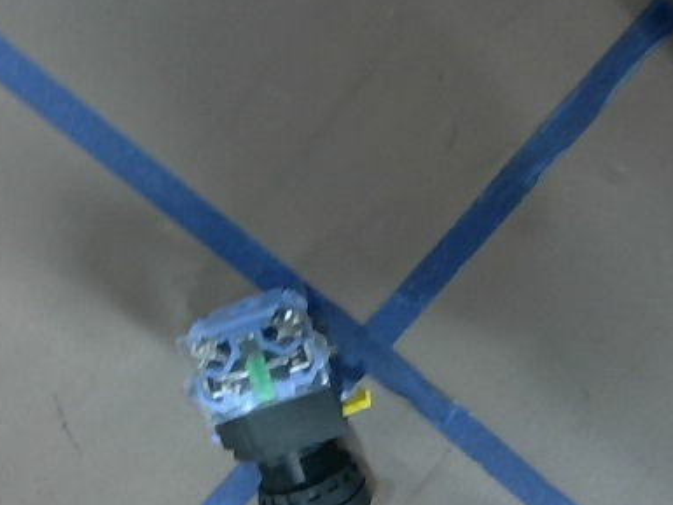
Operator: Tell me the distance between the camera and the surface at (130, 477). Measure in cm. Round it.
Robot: 23 cm
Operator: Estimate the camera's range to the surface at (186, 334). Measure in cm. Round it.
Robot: 23 cm
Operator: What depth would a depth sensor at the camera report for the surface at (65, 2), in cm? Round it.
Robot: 21 cm
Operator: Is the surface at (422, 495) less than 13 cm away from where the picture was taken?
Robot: No
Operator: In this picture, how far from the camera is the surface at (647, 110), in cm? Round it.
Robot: 22 cm
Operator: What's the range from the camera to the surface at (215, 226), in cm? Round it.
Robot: 22 cm
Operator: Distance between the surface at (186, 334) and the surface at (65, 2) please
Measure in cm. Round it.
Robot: 9 cm
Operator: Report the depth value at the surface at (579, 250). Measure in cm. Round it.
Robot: 23 cm
